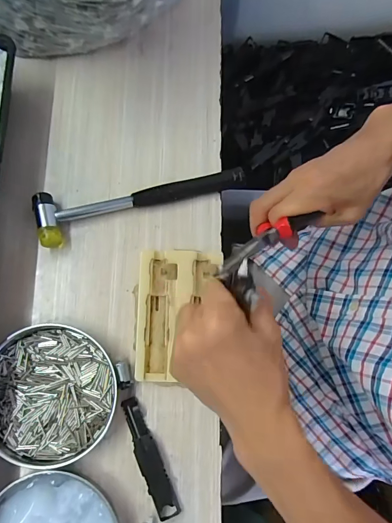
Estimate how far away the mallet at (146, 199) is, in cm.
40.1
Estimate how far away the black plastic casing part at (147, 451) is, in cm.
35.5
